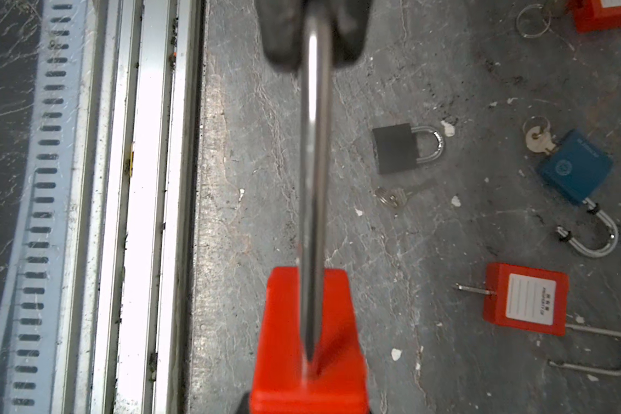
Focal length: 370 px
Swinging the camera right or left would put the blue padlock at <575, 168> farther from the centre of view. Which is it? -> Left
To carry the blue padlock at <575, 168> over to the steel shackle at <315, 156>, should the arm head toward the left side of the frame? -> Yes
If y increases upward from the bottom of the image, is the y of the red padlock at <336, 338> minus the y of the black padlock at <395, 147> positive or negative? -> Negative
